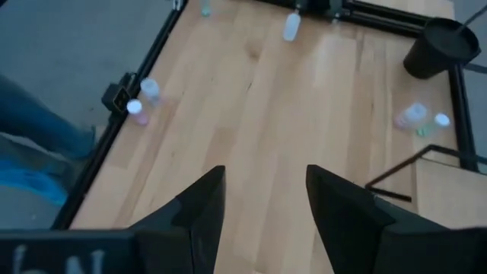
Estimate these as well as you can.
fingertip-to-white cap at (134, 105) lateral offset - Left: 21.5 cm
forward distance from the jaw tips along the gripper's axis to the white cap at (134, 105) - 36.0 cm
